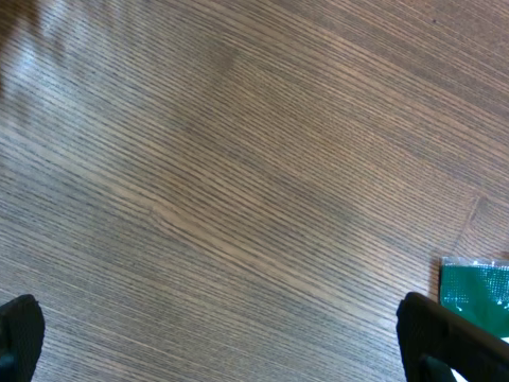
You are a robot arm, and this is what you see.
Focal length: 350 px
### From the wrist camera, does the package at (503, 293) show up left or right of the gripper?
Right

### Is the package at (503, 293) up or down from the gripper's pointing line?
Down

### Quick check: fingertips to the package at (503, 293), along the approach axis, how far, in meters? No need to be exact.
Roughly 0.08 m

